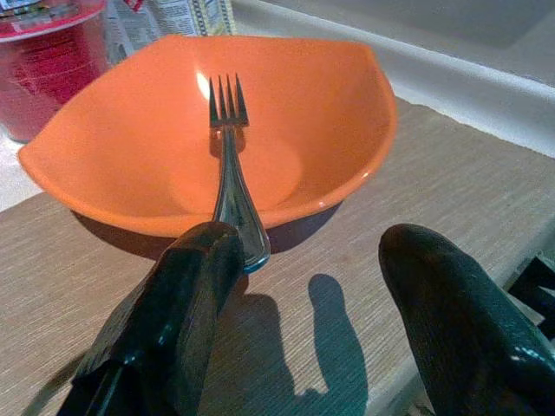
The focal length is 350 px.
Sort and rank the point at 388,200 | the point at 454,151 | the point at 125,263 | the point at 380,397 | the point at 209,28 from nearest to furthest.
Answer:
the point at 380,397 < the point at 125,263 < the point at 388,200 < the point at 454,151 < the point at 209,28

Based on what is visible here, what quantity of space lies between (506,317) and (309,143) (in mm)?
185

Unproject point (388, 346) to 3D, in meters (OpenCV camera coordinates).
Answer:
(0.046, 0.059, 0.151)

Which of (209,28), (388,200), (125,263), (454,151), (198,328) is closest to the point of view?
(198,328)

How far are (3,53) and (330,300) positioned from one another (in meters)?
0.27

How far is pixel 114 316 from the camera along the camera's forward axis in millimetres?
69

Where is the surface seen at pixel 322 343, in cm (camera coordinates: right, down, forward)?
(1.8, 5.9, 15.4)

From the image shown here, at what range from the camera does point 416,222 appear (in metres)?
0.20

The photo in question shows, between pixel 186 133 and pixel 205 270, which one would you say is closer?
pixel 205 270

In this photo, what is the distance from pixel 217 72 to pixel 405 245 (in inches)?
8.51

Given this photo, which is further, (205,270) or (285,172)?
(285,172)

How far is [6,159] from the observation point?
27.6 cm

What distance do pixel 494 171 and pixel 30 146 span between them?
271 millimetres

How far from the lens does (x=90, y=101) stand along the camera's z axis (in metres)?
0.22

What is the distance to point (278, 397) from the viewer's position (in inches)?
5.46

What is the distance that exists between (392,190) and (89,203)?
0.561 feet

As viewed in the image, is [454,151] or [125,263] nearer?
[125,263]

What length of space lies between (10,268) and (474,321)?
227 mm

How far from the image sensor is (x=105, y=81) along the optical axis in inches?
9.14

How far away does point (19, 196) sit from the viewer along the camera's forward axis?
24.0cm

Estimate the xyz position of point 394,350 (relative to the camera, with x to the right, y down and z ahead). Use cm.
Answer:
(4.9, 6.1, 15.0)

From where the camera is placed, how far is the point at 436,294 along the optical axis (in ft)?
0.24

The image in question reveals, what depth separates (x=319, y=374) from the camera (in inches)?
5.67
